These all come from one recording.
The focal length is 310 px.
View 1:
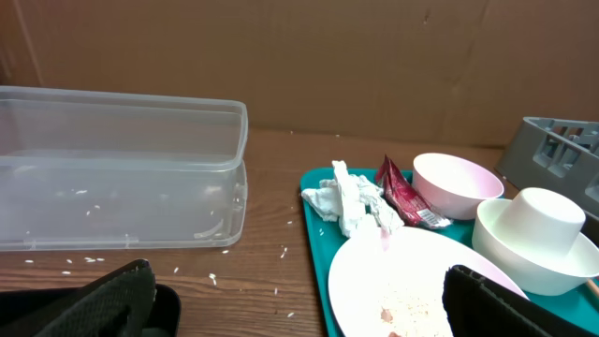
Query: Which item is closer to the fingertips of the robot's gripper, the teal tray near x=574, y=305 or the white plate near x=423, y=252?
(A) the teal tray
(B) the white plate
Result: B
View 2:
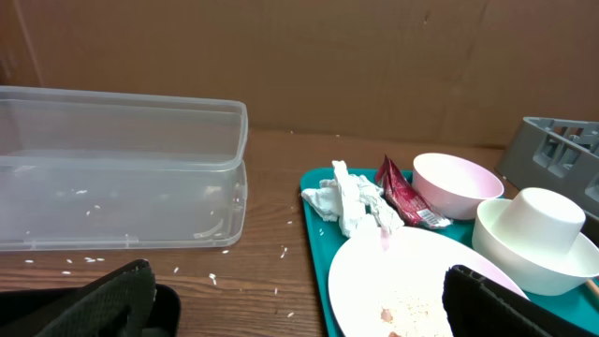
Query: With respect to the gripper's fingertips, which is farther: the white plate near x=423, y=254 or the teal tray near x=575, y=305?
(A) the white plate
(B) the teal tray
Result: B
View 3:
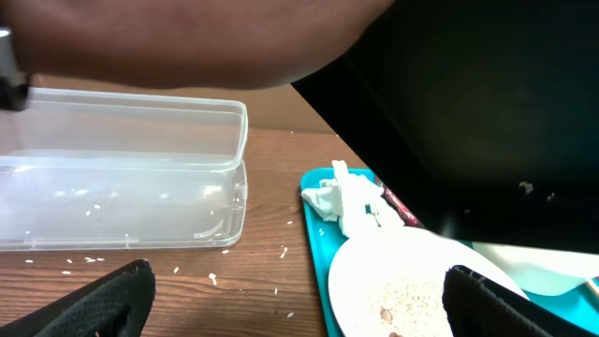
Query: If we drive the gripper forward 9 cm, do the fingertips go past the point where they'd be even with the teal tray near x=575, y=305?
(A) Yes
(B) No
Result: B
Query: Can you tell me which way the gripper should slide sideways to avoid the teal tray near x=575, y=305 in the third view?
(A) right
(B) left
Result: B
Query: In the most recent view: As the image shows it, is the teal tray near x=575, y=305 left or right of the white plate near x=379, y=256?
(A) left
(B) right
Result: B
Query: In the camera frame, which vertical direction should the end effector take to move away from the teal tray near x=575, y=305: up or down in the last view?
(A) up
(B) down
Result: A
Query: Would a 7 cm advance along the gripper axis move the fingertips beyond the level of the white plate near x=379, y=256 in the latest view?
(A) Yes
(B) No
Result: B
